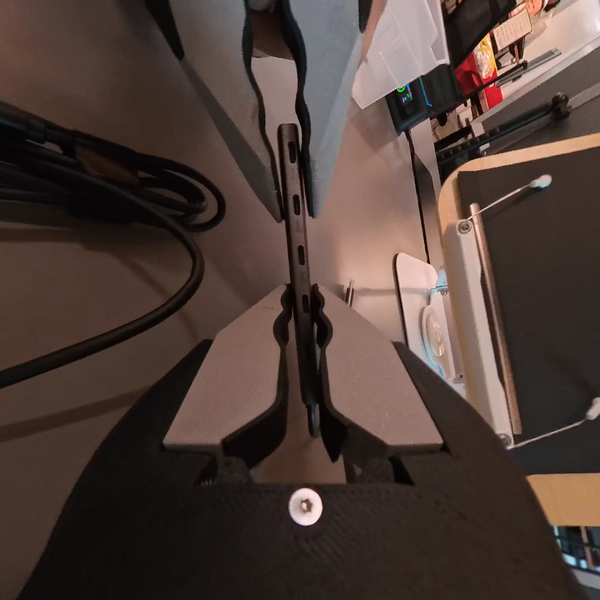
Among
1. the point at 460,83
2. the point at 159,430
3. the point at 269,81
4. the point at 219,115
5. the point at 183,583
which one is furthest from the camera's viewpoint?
the point at 460,83

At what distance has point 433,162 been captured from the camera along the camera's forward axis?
63.6 centimetres

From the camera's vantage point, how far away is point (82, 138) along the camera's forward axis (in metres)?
0.111

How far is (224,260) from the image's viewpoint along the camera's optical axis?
0.173 metres

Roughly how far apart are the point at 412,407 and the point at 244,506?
46 mm

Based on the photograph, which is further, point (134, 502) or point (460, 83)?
point (460, 83)

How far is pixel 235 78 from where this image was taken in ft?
0.342

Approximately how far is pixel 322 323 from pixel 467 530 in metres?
0.071

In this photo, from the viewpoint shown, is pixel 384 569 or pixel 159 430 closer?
pixel 384 569

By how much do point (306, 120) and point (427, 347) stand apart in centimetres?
33.4

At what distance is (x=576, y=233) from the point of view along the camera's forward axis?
0.256 m

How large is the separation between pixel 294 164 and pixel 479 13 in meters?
2.760

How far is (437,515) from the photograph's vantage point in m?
0.046

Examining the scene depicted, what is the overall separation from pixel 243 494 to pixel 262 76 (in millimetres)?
287

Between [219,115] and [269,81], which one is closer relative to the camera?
[219,115]

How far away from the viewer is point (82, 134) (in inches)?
4.40

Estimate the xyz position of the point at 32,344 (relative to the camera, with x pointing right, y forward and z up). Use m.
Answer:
(-0.097, 0.103, -0.017)

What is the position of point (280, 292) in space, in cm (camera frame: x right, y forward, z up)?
(-0.8, 12.3, 0.3)

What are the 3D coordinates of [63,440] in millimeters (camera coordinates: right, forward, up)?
(-87, 103, -52)

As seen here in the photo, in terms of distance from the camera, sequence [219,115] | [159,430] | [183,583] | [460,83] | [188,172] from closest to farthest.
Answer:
[183,583] < [159,430] < [219,115] < [188,172] < [460,83]

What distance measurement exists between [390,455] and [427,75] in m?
0.593

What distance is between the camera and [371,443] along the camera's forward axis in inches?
2.49

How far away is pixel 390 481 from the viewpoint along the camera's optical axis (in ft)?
0.180
